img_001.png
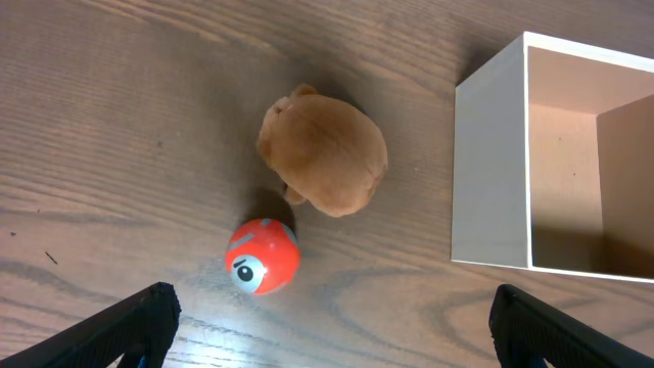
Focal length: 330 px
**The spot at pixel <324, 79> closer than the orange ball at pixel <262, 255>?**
No.

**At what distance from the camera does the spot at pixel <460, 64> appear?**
14.5 inches.

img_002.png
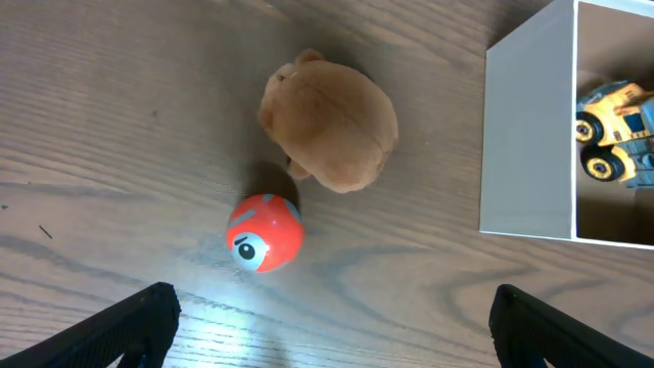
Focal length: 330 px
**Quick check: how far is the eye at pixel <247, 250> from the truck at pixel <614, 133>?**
13.4 inches.

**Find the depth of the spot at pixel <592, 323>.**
13.2 inches.

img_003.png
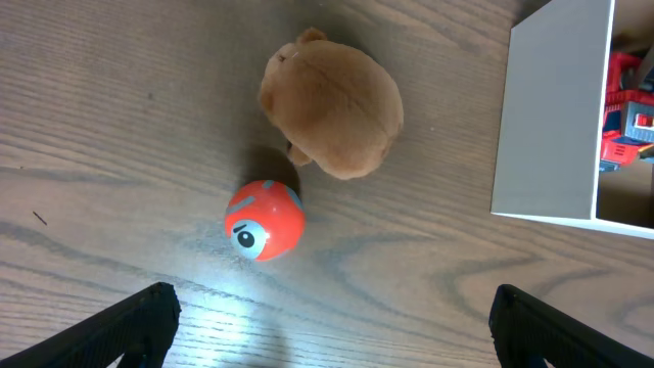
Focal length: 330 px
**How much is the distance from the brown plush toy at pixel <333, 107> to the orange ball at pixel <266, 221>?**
3.4 inches.

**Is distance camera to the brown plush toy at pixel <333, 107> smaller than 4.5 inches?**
No.

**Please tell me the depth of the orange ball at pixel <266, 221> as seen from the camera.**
8.7 inches.

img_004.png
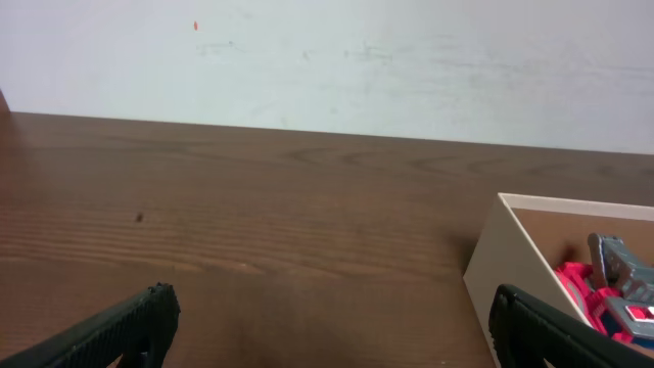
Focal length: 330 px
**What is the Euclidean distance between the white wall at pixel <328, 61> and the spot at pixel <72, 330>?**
21.3 inches.

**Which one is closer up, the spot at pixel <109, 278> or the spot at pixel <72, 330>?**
The spot at pixel <72, 330>.

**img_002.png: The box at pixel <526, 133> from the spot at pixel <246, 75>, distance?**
9.6 inches.

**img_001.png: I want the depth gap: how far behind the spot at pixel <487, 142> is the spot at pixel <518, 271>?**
1.8 inches.

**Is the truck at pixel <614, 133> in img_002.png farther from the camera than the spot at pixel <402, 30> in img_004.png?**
No.

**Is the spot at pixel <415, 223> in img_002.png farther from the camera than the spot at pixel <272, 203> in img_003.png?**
Yes.

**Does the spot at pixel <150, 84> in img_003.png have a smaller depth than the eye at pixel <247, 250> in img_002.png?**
No.

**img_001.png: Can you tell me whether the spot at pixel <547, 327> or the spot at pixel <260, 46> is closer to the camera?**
The spot at pixel <547, 327>.

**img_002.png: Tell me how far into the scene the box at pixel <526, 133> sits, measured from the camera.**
10.7 inches.

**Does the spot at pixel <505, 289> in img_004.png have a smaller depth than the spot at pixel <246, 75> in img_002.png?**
Yes.

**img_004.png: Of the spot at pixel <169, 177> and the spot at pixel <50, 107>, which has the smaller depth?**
The spot at pixel <169, 177>.

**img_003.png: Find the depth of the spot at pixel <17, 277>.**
9.7 inches.

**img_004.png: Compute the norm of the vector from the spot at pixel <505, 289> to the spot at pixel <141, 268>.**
12.6 inches.

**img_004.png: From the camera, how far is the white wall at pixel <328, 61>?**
21.7 inches.

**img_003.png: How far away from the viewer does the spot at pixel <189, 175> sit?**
10.6 inches.

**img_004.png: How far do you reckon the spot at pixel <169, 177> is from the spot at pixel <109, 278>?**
7.1 inches.

